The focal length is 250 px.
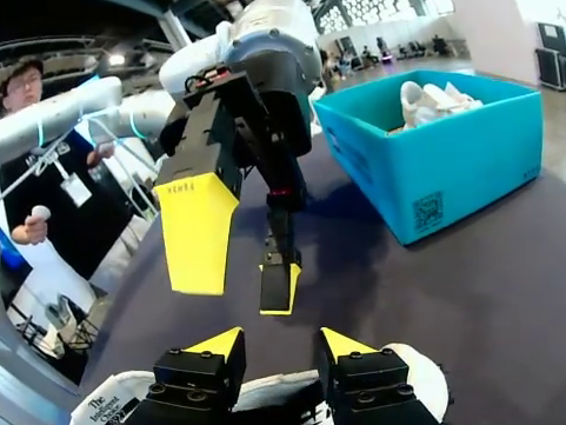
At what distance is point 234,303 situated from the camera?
325 millimetres

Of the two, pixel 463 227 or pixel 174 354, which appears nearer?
pixel 174 354

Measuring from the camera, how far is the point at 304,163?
62.5cm

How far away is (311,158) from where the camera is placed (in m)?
0.630

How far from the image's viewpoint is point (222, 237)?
0.081m

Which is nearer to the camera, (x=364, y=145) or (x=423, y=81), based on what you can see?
(x=364, y=145)

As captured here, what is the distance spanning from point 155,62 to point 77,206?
6.687 meters

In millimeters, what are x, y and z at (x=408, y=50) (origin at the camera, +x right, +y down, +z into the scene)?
(3382, -4559, 5073)

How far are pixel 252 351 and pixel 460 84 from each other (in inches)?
22.45

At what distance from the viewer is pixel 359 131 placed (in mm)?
274

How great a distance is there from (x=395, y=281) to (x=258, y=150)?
202mm

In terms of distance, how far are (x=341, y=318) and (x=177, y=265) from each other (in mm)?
210

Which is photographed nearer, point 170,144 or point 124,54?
point 170,144

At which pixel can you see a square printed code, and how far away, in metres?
[427,207], 0.248 metres

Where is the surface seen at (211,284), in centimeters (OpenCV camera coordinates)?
(-2.4, 2.3, 7.7)

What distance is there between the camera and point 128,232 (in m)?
0.914

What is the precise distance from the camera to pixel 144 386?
9.1 cm

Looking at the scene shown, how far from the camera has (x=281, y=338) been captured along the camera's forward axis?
248 millimetres
